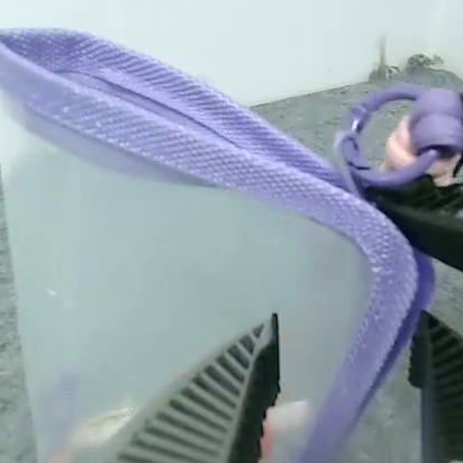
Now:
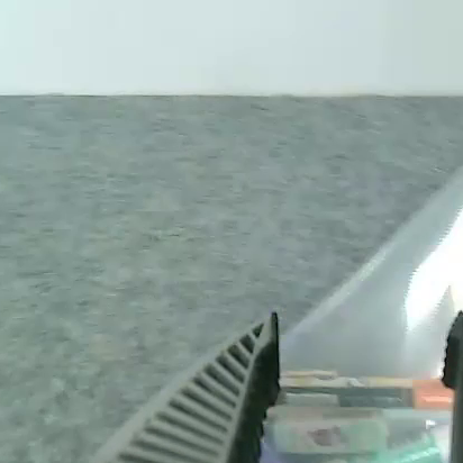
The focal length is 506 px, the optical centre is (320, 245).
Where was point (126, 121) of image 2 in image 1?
out of view
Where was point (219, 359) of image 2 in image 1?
on the gripper
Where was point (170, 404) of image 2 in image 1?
on the gripper
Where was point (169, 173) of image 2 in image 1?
out of view
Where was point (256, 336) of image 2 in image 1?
on the gripper
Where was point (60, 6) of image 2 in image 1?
out of view
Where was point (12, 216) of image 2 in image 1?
out of view
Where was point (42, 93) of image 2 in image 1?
out of view
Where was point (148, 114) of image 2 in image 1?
out of view
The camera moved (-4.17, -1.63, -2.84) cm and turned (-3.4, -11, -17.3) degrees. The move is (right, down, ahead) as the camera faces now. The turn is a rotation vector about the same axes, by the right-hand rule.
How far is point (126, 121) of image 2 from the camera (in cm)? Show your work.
In image 1: out of view, so can't triangulate
Depth ≈ 44.0 cm
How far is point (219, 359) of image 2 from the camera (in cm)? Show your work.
In image 1: it moves with the camera, so can't triangulate
Depth ≈ 11.3 cm
